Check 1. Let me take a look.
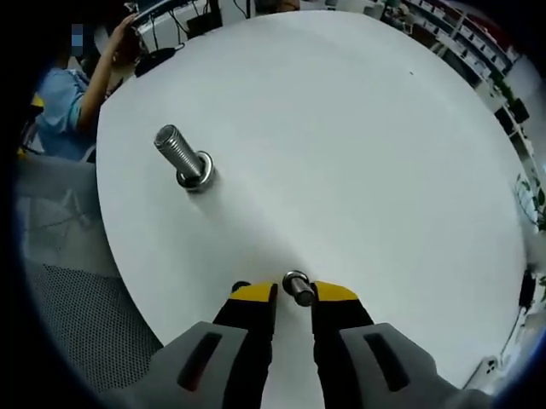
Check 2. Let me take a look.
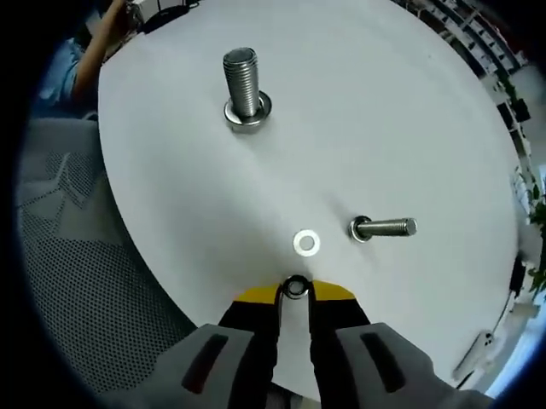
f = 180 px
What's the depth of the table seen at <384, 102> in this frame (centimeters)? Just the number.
15.4
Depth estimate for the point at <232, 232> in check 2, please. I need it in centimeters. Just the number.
12.3
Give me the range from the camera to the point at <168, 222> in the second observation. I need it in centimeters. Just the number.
11.9
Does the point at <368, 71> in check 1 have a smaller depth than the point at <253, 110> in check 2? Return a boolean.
False
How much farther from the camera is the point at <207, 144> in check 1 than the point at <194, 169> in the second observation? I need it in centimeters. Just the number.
3.9
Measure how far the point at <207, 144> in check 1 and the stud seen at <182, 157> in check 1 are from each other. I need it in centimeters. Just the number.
6.2
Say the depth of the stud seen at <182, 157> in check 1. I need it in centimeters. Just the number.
11.1
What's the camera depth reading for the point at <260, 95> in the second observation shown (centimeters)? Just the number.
12.1
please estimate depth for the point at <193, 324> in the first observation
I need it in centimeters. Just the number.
11.5
